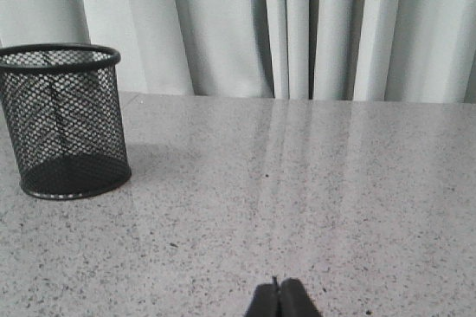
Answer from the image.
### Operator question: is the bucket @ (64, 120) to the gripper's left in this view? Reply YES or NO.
YES.

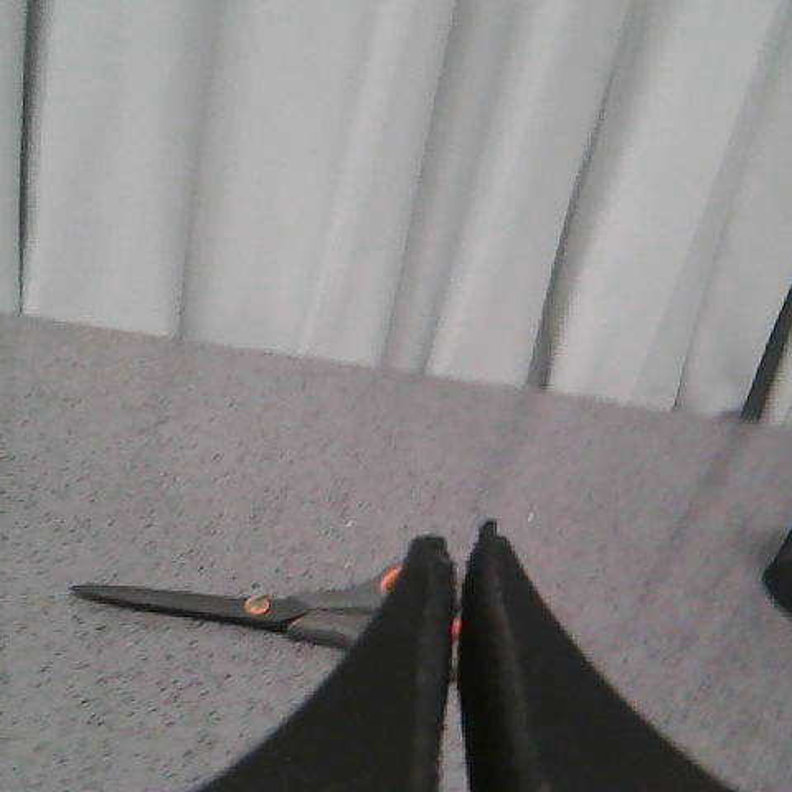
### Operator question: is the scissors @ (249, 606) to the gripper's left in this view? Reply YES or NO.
YES.

